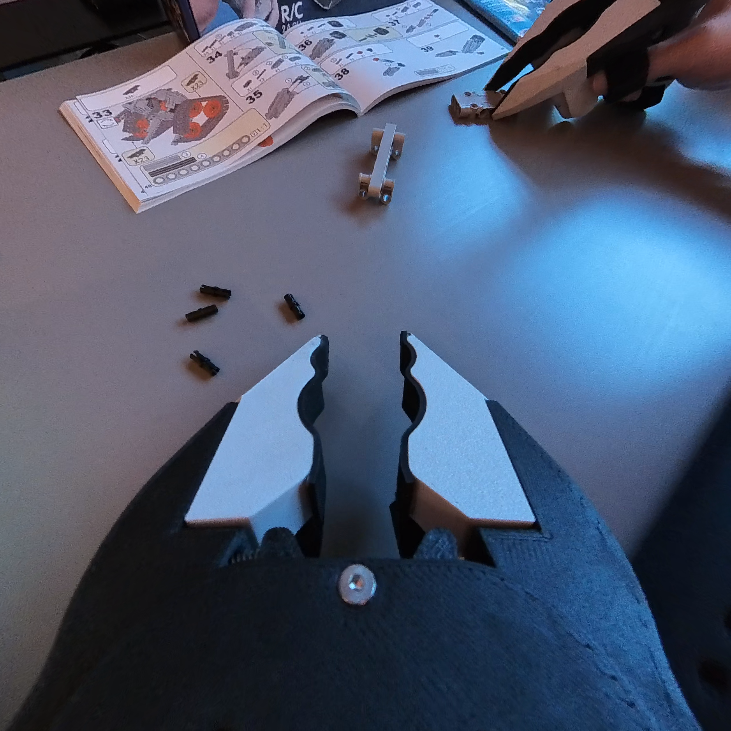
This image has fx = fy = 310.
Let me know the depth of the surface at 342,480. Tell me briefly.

The surface at 342,480 lies at roughly 146 mm from the camera.

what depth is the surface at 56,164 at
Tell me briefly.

The z-distance from the camera to the surface at 56,164 is 212 mm.

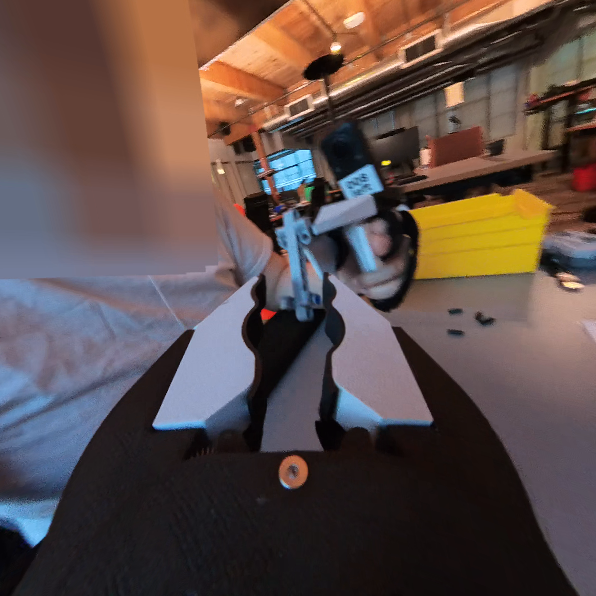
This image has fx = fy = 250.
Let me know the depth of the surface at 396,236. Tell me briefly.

The surface at 396,236 lies at roughly 203 mm from the camera.

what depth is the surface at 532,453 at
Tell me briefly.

The z-distance from the camera to the surface at 532,453 is 181 mm.

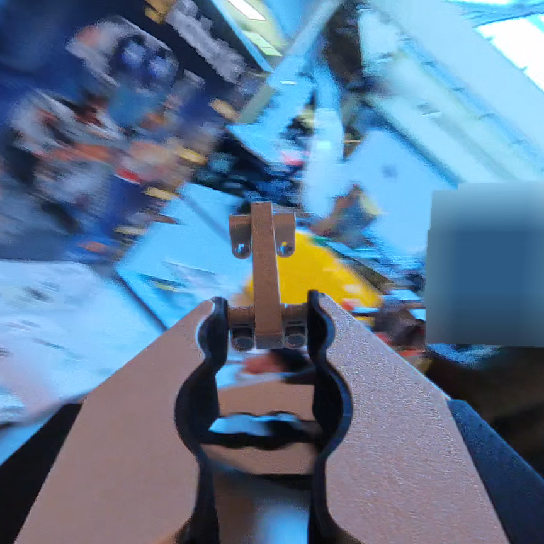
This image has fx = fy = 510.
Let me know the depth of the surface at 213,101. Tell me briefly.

The surface at 213,101 lies at roughly 433 mm from the camera.

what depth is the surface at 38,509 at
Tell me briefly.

The z-distance from the camera to the surface at 38,509 is 69 mm.

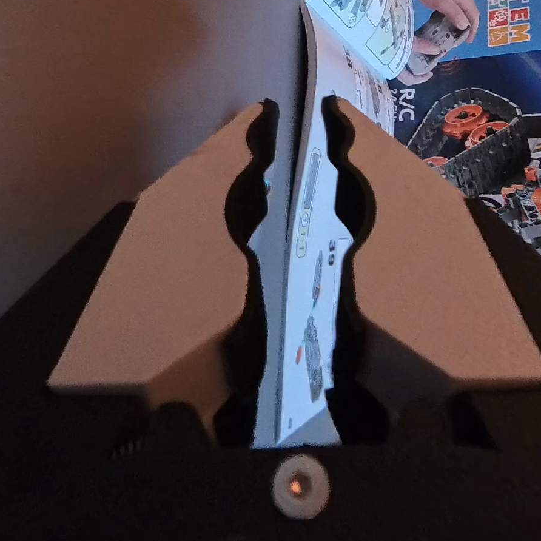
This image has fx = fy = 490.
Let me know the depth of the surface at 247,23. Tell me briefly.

The surface at 247,23 lies at roughly 164 mm from the camera.

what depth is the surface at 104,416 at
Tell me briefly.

The z-distance from the camera to the surface at 104,416 is 69 mm.

